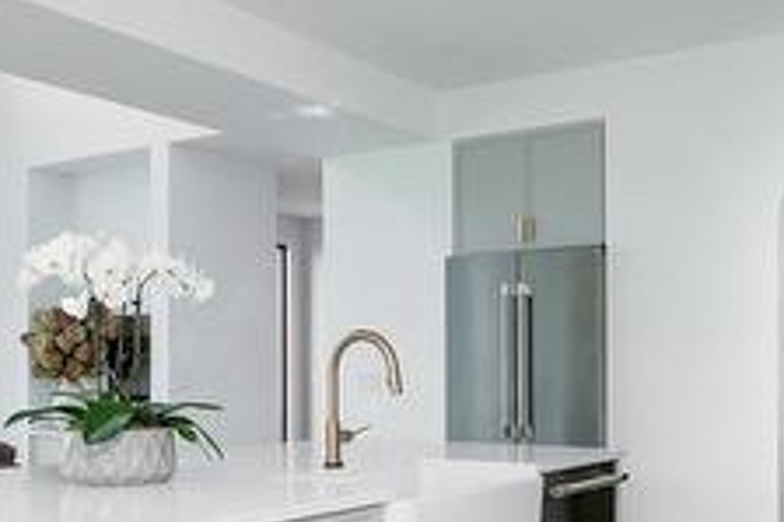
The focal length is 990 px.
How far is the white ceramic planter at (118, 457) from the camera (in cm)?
222.5
